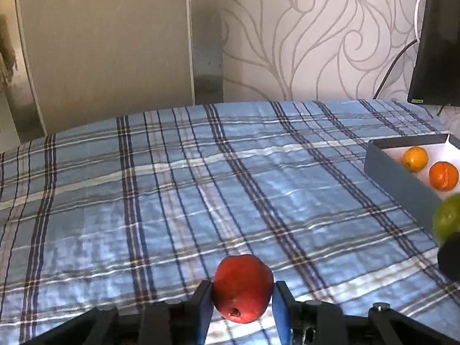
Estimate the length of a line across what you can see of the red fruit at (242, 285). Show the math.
True size ≈ 3.2 cm
Edges: (232, 321), (251, 254)
Apparent size = sqrt((251 - 232)^2 + (321 - 254)^2) = 70 px
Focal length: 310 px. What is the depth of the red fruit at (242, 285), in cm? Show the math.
Distance from the camera = focal length * true size / apparent size = 310 * 3.2 / 70 = 14.2 cm
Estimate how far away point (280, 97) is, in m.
0.62
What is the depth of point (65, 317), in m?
0.20
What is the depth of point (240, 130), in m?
0.41
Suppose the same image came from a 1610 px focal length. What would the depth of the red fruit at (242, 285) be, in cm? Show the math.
Distance from the camera = focal length * true size / apparent size = 1610 * 3.2 / 70 = 73.6 cm
